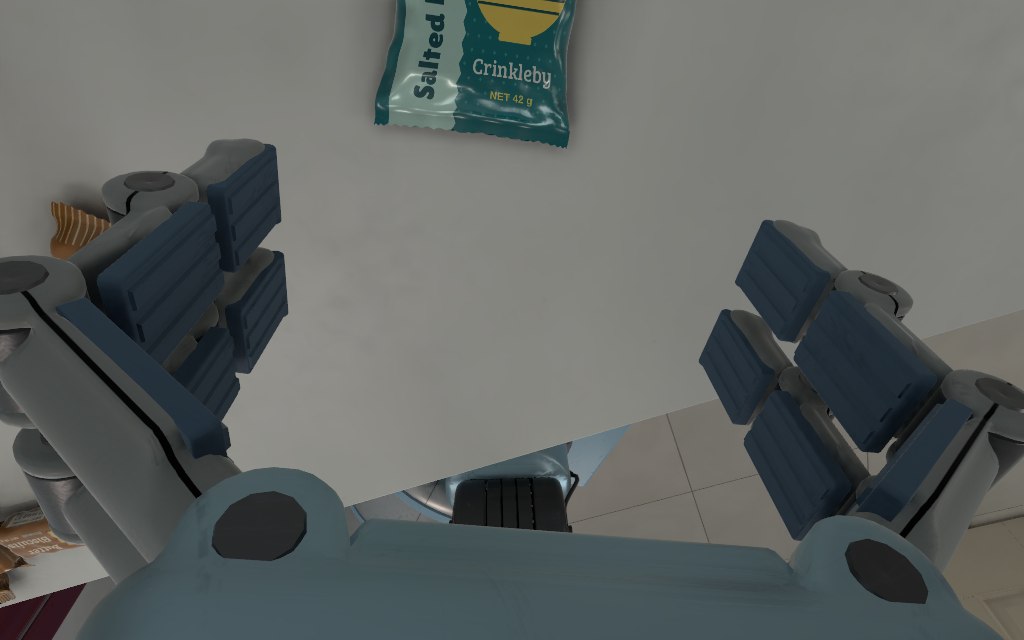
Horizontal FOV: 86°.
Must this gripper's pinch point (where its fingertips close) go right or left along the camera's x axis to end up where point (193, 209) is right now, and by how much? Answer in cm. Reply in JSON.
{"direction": "left", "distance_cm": 5.7}

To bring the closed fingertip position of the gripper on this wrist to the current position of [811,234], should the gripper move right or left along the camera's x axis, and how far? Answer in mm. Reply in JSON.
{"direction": "right", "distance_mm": 72}

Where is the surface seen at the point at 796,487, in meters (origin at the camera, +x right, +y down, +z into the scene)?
(0.061, 0.036, 0.118)

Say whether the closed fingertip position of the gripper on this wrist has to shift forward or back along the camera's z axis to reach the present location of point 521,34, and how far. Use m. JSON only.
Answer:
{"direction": "forward", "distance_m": 0.123}

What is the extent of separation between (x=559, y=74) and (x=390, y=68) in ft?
0.286

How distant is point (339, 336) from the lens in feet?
1.333

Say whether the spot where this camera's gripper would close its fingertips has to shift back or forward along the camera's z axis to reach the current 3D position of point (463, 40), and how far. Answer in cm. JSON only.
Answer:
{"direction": "forward", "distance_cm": 12.4}

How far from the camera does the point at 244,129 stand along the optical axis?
0.319 meters

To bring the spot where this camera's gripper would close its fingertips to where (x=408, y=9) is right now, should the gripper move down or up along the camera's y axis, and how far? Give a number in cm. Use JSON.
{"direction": "up", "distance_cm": 13.5}

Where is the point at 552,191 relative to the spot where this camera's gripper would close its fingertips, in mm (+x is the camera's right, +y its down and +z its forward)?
(24, -66, 198)

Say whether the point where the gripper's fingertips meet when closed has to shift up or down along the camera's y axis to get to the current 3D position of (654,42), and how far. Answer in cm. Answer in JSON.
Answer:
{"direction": "up", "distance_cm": 13.6}

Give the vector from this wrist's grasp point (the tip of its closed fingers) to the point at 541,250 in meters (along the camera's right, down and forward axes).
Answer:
(0.019, -0.032, 0.222)

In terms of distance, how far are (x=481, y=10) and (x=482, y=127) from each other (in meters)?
0.060

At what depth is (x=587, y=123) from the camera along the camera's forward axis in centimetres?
32.3

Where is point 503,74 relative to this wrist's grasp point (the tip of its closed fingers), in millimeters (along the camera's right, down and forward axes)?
(-5, -111, 134)

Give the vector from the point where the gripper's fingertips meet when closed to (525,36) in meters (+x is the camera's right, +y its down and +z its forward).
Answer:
(0.006, -0.125, 0.124)

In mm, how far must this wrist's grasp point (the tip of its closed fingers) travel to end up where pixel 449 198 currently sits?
212

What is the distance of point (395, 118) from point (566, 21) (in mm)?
103

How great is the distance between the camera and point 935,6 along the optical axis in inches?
11.55

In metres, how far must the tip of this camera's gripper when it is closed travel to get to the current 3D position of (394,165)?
0.214
